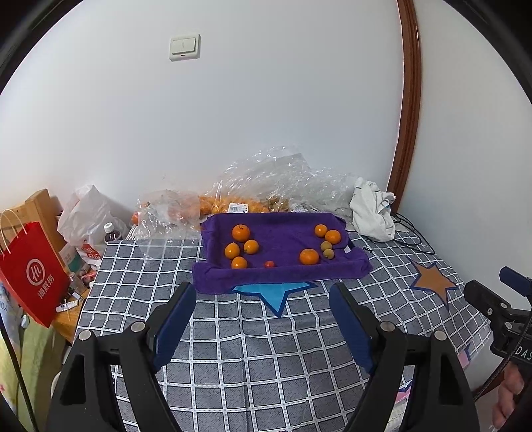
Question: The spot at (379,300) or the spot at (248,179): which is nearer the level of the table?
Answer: The spot at (379,300)

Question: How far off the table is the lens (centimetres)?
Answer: About 30.5 centimeters

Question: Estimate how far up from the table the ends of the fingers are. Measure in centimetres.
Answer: About 20.2 centimeters

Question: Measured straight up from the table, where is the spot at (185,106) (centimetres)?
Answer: About 31.0 centimeters

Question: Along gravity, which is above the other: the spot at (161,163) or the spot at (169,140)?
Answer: The spot at (169,140)

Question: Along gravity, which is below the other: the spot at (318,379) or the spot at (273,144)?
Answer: The spot at (318,379)

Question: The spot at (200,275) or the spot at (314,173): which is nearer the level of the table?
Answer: The spot at (200,275)

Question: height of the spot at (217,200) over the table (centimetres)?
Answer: About 3.4 centimeters

